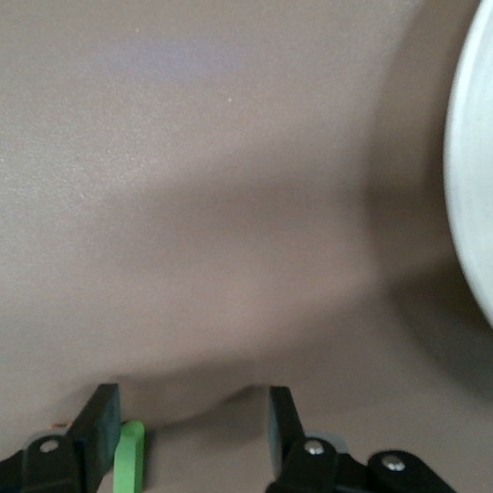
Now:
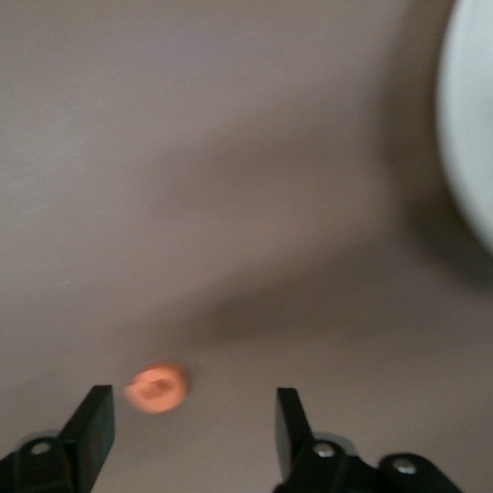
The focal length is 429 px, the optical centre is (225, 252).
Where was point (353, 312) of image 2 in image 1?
[326, 416]
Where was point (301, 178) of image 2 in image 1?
[266, 240]
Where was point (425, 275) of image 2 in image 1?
[420, 374]
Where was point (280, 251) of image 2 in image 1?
[234, 332]
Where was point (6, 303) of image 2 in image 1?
out of view
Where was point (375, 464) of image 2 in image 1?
on the gripper
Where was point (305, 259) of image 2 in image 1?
[267, 344]
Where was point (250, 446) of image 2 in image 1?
out of view
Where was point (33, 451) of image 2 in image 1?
on the gripper
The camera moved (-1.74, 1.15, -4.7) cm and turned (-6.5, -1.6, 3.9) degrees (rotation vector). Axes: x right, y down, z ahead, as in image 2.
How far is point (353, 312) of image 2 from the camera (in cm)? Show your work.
Same point in image 1: (326, 416)
Lens distortion: small
Corrected for the turn = (326, 416) rotated by (6.5, 1.6, -3.9) degrees = (344, 356)
Parallax in y = 356 - 312 = 44 px
Pixels from centre = 356 - 252 = 104 px
Depth = (focal length × move down - pixels from centre × move ahead) / parallax = (429 × 1.15 - 104 × (-4.7)) / 44 = (493.35 - (-488.8)) / 44 = 982.15 / 44 = 22.3 cm
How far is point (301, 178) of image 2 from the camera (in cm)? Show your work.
Same point in image 1: (266, 240)
Lens distortion: small
Corrected for the turn = (266, 240) rotated by (6.5, 1.6, -3.9) degrees = (276, 188)
Parallax in x = 276 - 301 = -25 px
Pixels from centre = 276 - 225 = 51 px
Depth = (focal length × move right - pixels from centre × move ahead) / parallax = (429 × (-1.74) - 51 × (-4.7)) / (-25) = (-746.46 - (-239.7)) / (-25) = -506.76 / (-25) = 20.3 cm
